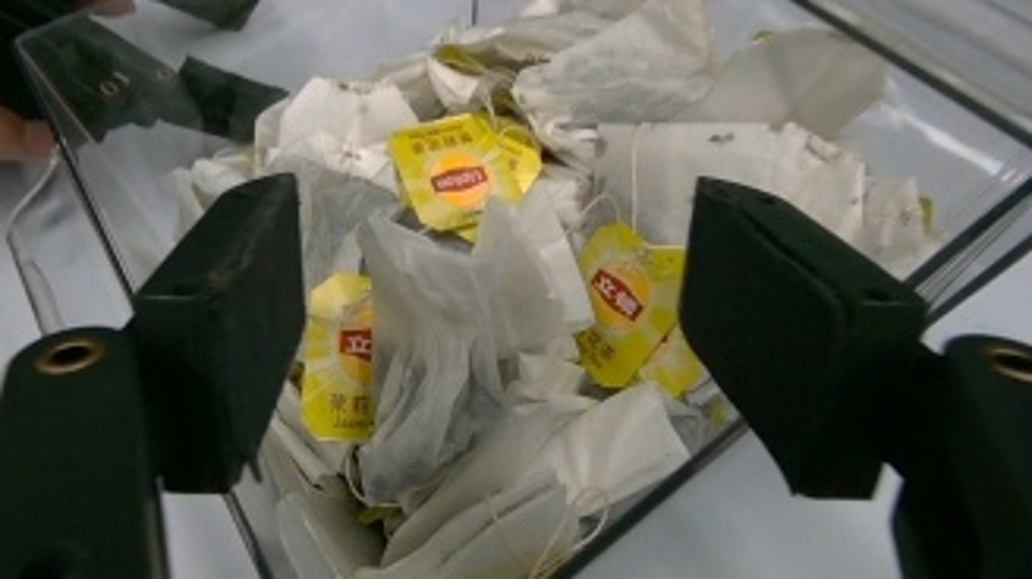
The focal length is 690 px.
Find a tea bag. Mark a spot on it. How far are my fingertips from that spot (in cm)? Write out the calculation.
Where the fingertips would meet: at (490, 240), depth ≈ 11.2 cm
Tea bag: at (435, 350), depth ≈ 12.0 cm
Forward = object depth - fingertip depth = 12.0 - 11.2 = 0.8 cm
Right of the fingertips ≈ -0.9 cm
Down from the fingertips ≈ 2.0 cm
Total distance = sqrt(forward^2 + right^2 + down^2) = sqrt(0.8^2 + (-0.9)^2 + 2.0^2) = 2.3 cm
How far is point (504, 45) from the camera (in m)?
0.19
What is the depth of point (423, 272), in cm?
11.7
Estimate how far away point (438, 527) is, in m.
0.12
